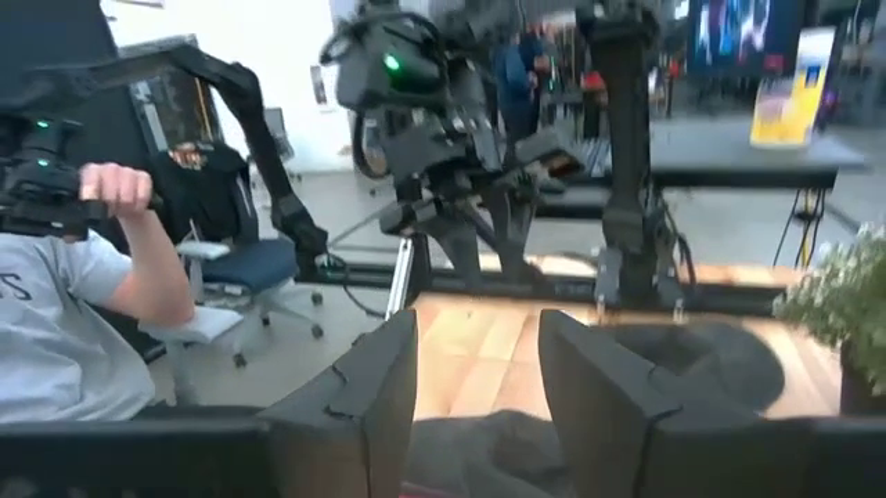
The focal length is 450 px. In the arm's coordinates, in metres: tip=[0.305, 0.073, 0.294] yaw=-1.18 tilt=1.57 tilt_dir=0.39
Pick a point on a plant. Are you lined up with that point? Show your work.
Plant: pixel (832, 305)
Going straight down, the gripper lands: below the image
Gap right in the image ~ 0.320 m
Gap up in the image ~ 0.248 m
Image right, in the arm's axes = (cos(yaw), sin(yaw)) = (cos(-1.18), sin(-1.18)) = (0.381, -0.925)
Image up, in the arm's axes = (-sin(yaw), cos(yaw)) = (0.925, 0.381)
Move = gap right * image right + gap up * image up = 0.320 * (0.381, -0.925) + 0.248 * (0.925, 0.381) = (0.351, -0.202) m
Goal = tip + move = (0.305, 0.073) + (0.351, -0.202) = (0.656, -0.129) m
Length of the move = sqrt(0.351**2 + (-0.202)**2) = 0.405 m
Lined up (within 0.02 m)? 0.405 >= 0.02, so no
